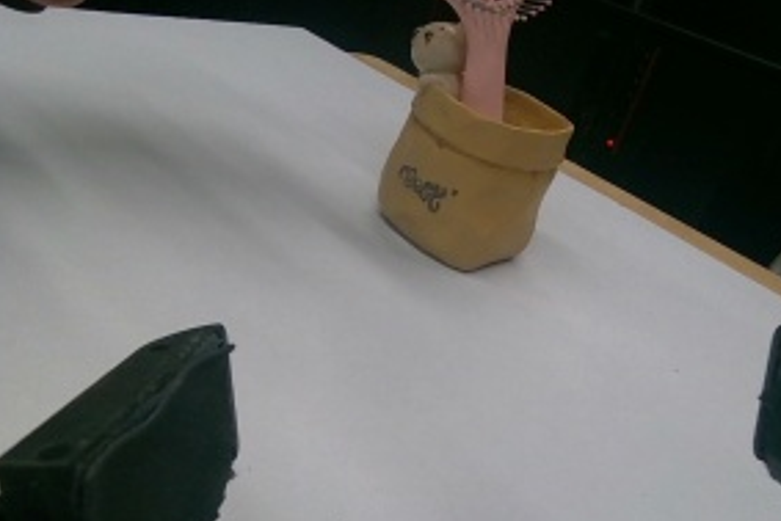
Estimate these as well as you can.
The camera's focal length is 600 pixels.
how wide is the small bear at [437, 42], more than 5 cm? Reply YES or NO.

NO

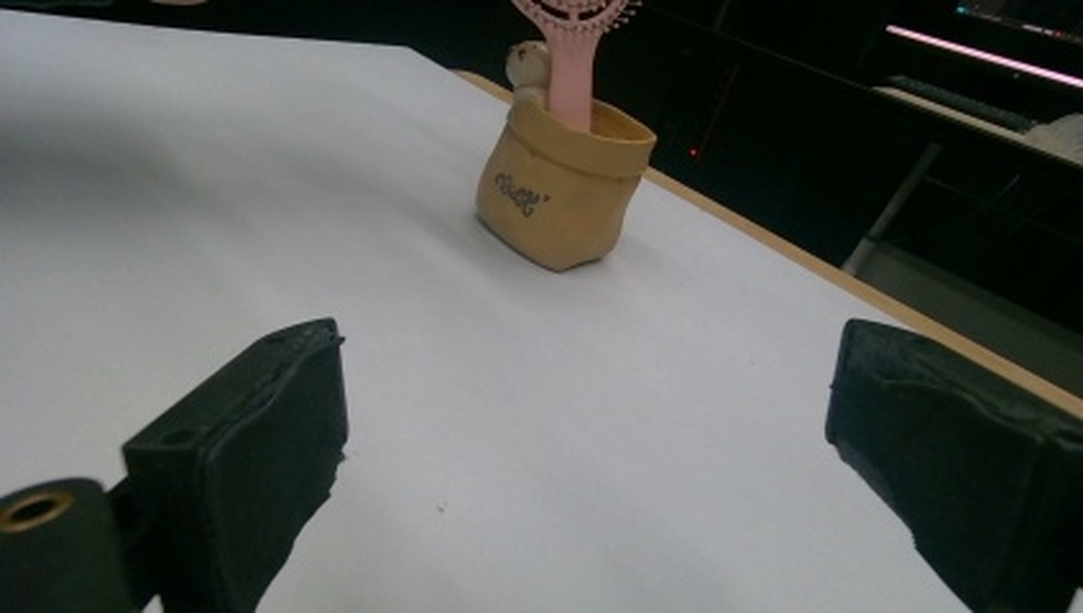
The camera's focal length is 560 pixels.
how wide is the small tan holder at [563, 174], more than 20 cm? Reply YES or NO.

NO

